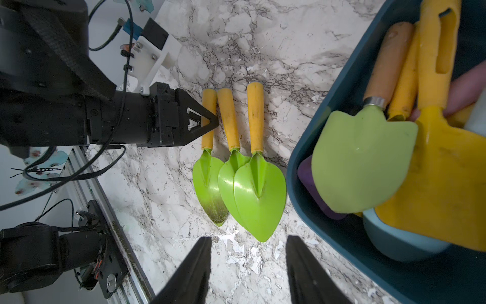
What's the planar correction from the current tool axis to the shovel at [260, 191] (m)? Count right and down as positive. [+0.02, +0.05]
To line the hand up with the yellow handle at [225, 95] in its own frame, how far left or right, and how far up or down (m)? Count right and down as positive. [-0.03, -0.04]
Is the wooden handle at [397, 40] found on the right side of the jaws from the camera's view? Yes
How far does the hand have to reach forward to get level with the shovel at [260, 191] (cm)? 11
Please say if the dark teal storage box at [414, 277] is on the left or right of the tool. right
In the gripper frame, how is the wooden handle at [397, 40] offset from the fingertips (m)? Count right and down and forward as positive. [+0.15, -0.10, +0.13]
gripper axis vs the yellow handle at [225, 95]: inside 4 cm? No
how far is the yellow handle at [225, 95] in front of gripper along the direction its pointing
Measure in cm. 21
